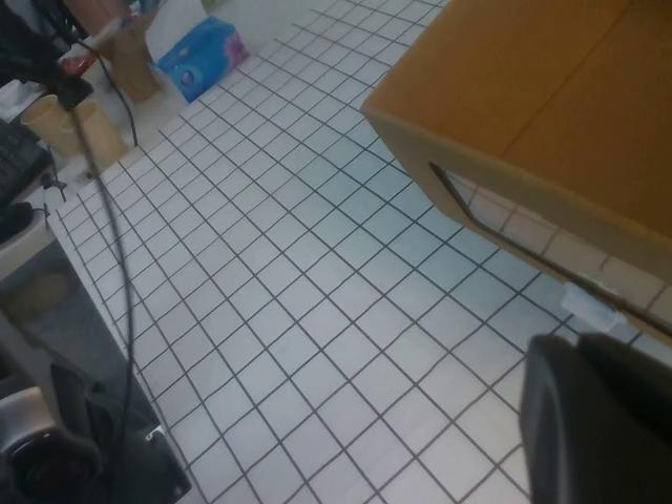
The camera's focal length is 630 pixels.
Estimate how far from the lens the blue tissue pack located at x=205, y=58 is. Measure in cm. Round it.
103
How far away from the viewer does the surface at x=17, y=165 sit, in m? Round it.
1.07
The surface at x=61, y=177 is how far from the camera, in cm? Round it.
108
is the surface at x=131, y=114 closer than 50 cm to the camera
no
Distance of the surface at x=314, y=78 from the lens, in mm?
942
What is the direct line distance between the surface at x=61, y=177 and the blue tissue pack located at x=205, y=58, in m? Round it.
0.32
